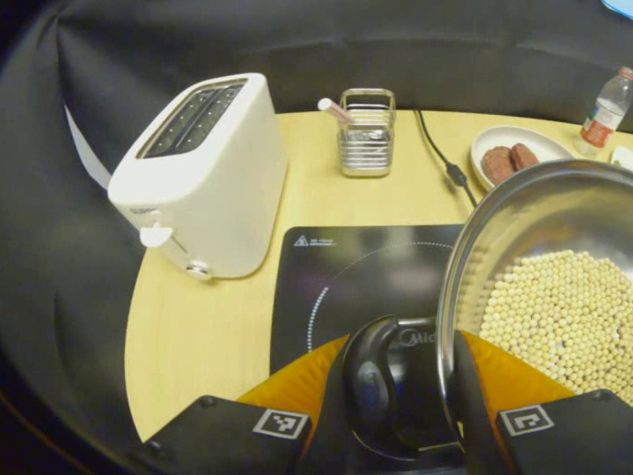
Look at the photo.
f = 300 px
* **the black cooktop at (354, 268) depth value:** 27.4 centimetres.
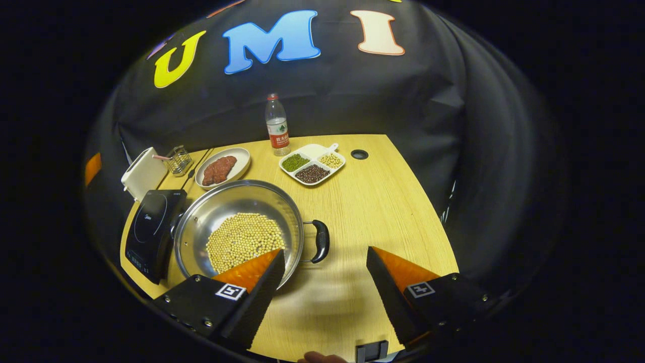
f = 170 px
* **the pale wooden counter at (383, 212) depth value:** 32.7 centimetres.
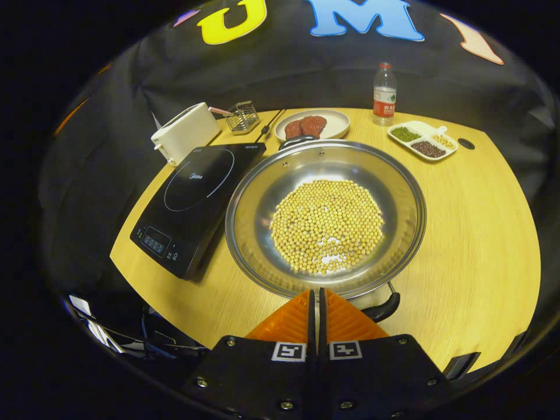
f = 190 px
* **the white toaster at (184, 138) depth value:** 49.1 centimetres.
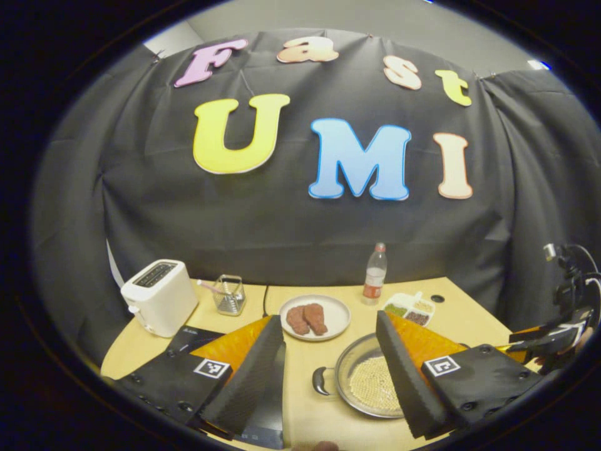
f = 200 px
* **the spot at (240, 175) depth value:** 62.1 centimetres.
